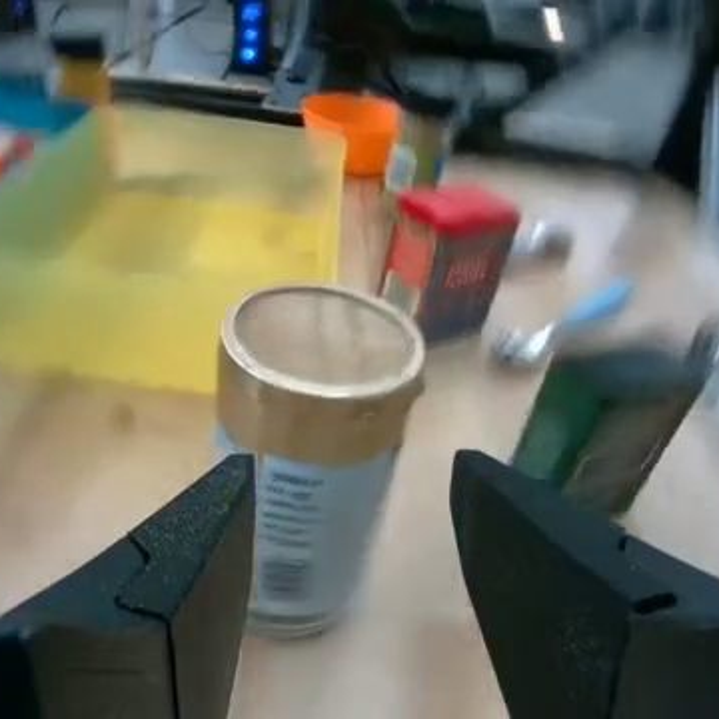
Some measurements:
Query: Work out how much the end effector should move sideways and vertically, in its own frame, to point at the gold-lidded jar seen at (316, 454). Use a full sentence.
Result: In the gripper's own frame, pointing the fingers straight at the gold-lidded jar seen at (316, 454) calls for a shift of 0.5 cm to the left and 2.6 cm down.
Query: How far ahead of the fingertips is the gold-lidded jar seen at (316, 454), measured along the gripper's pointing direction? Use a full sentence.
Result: The gold-lidded jar seen at (316, 454) lies ahead of the gripper tips, along the gripper axis, by 5.8 cm.
